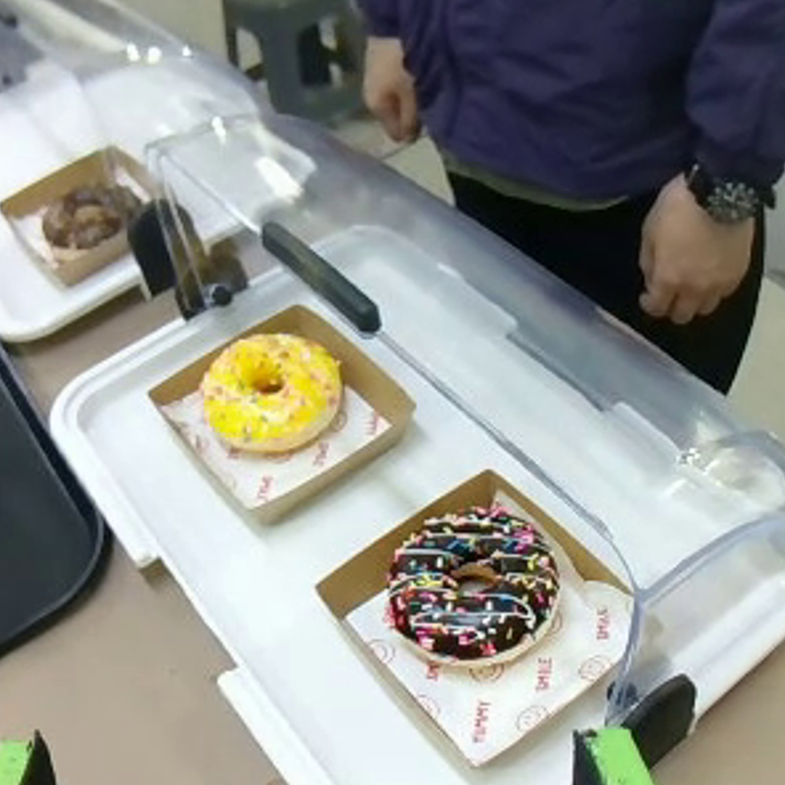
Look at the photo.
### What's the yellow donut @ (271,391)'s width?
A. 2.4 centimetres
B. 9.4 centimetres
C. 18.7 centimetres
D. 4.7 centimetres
B

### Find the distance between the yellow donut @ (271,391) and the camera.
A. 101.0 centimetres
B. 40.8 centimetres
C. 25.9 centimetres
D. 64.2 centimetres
D

